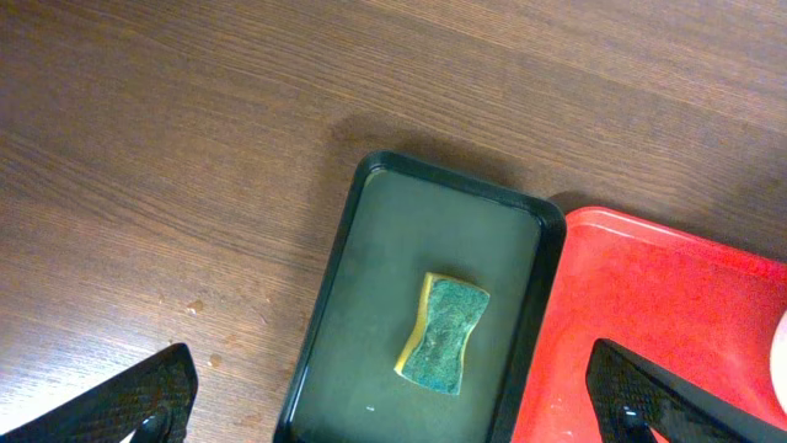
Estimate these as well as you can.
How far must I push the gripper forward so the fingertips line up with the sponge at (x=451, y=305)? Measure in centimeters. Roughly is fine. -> That'd be 21 centimeters.
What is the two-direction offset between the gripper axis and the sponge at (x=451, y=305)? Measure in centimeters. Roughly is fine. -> Shift 5 centimeters right and 14 centimeters down.
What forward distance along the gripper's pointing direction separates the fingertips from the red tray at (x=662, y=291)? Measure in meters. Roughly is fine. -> Estimated 0.24 meters.
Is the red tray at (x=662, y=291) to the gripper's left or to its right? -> Going by the photo, right.
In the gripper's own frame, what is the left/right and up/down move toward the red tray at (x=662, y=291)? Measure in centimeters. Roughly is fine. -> You'd move 26 centimeters right and 16 centimeters down.
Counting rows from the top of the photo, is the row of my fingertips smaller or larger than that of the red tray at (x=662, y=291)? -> The row number is larger for the fingertips.
